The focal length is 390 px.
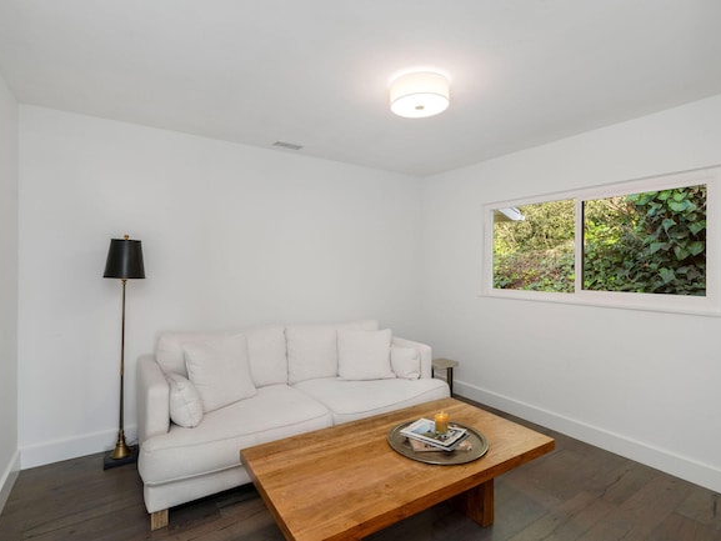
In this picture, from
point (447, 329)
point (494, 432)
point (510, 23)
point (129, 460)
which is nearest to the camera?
point (510, 23)

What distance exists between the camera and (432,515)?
2.17 m

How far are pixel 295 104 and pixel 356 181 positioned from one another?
5.30ft

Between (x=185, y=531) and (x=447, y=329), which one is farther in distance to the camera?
(x=447, y=329)

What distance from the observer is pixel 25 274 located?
266 cm

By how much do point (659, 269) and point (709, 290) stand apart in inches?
12.8

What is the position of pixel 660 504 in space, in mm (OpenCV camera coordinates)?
(1752, 1364, 2269)

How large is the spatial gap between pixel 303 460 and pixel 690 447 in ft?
8.27

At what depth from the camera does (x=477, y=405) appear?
387 centimetres

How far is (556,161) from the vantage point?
3.29 m

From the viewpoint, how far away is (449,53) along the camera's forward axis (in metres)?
1.96

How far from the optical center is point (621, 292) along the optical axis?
296 centimetres

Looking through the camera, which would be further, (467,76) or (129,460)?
(129,460)

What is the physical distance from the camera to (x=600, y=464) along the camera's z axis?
272 cm

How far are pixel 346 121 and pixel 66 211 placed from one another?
209 cm

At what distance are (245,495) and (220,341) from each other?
3.30 feet

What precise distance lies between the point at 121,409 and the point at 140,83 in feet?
7.05

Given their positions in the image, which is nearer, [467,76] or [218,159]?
[467,76]

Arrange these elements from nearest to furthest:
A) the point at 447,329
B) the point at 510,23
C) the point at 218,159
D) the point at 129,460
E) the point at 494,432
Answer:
the point at 510,23 < the point at 494,432 < the point at 129,460 < the point at 218,159 < the point at 447,329

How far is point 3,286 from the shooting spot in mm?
2302

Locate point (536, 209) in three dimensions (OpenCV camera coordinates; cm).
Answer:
(162, -56, 358)

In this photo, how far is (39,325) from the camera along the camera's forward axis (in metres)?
2.71

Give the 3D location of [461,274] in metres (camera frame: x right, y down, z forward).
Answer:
(1.08, 0.04, 4.17)
